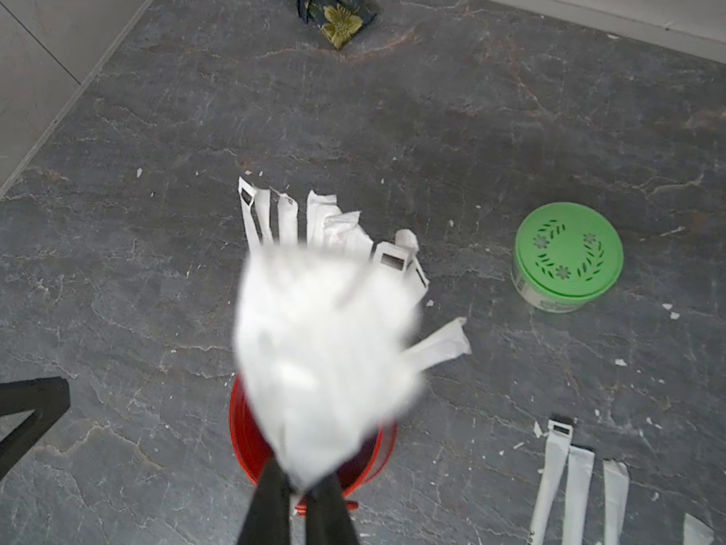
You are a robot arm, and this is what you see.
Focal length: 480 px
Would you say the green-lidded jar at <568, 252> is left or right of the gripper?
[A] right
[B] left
[A]
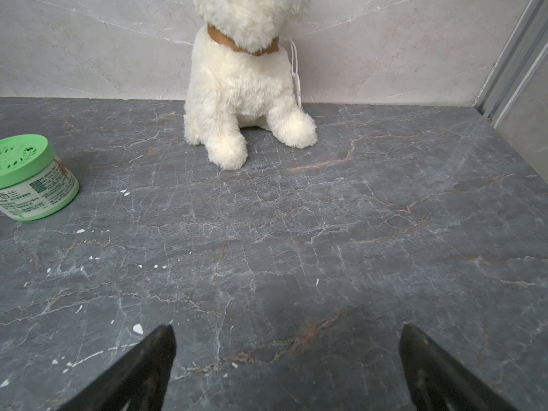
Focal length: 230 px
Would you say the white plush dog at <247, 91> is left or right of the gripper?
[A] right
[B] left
[B]
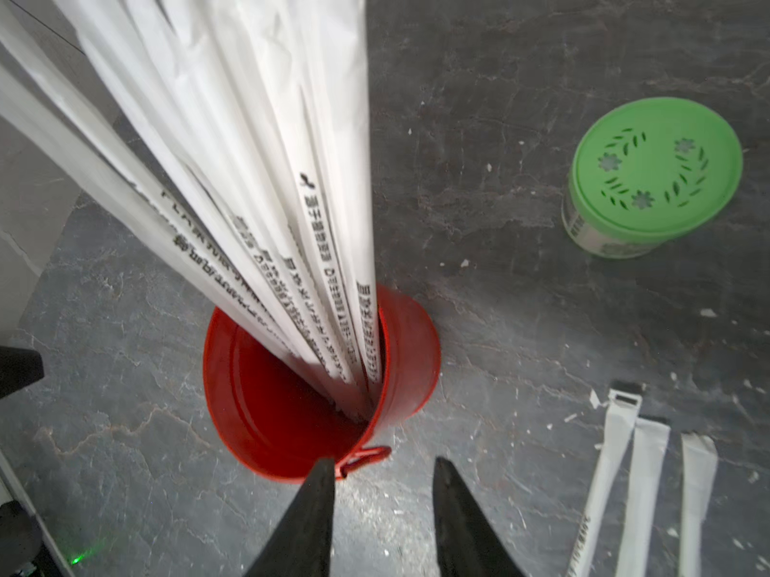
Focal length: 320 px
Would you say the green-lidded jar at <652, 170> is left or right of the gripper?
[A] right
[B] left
[A]
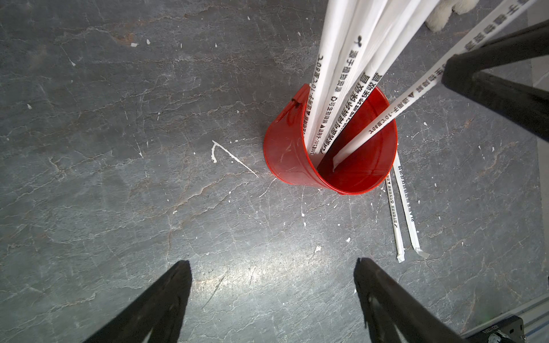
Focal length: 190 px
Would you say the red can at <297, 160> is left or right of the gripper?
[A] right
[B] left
[A]
